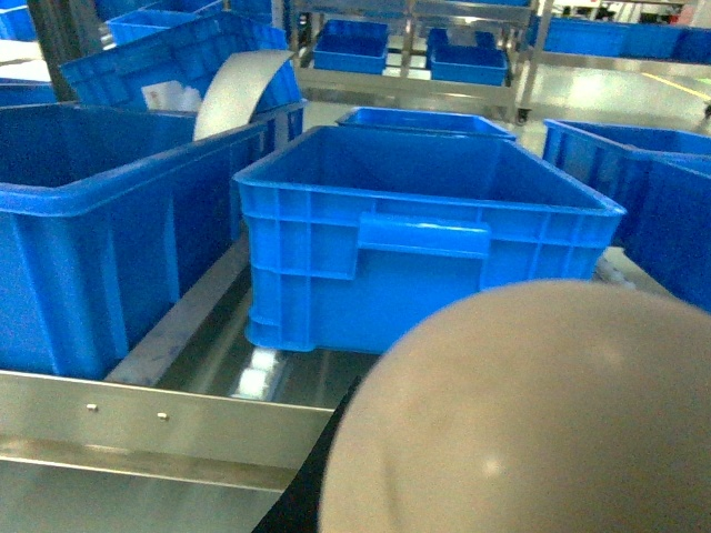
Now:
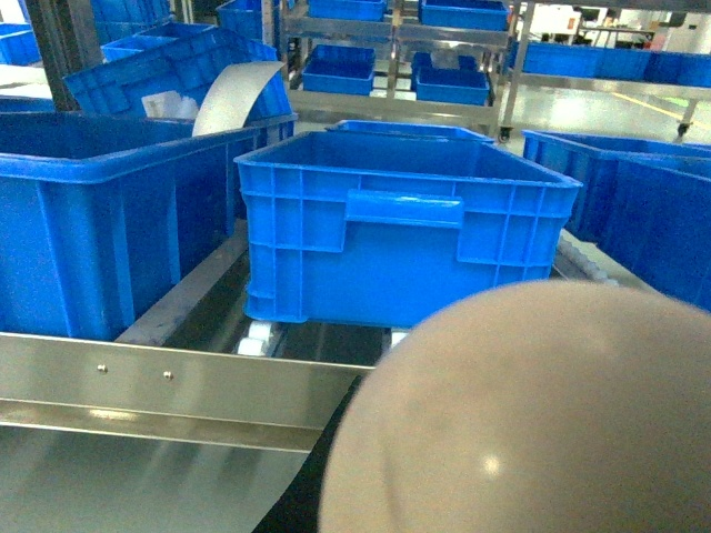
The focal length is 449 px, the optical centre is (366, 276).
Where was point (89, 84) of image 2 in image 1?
[86, 74]
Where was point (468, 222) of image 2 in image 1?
[494, 251]
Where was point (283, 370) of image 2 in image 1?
[286, 414]
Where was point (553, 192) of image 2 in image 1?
[592, 220]
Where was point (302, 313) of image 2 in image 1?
[309, 341]
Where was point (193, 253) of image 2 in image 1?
[194, 267]
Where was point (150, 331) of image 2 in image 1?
[144, 366]
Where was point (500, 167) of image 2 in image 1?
[526, 173]
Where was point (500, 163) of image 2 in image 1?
[526, 168]
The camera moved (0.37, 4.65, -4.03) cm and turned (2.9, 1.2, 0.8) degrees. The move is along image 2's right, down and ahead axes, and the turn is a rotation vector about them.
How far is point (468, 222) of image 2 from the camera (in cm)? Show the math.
Same point in image 1: (494, 251)
Lens distortion: small
Corrected for the turn = (494, 251) rotated by (-2.9, -1.2, -0.8) degrees = (483, 272)
Parallax in y = 272 - 222 = 50 px
Pixels from centre = 272 - 276 = -4 px
Depth = (focal length * move down - pixels from centre * move ahead) / parallax = (449 * 4.65 - (-4) * (-4.03)) / 50 = (2087.85 - 16.12) / 50 = 2071.73 / 50 = 41.4 cm
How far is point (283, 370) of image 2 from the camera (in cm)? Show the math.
Same point in image 1: (286, 414)
Lens distortion: small
Corrected for the turn = (286, 414) rotated by (-2.9, -1.2, -0.8) degrees = (277, 441)
Parallax in y = 441 - 370 = 71 px
Pixels from centre = 441 - 276 = 165 px
Depth = (focal length * move down - pixels from centre * move ahead) / parallax = (449 * 4.65 - 165 * (-4.03)) / 71 = (2087.85 - (-664.95)) / 71 = 2752.8 / 71 = 38.8 cm
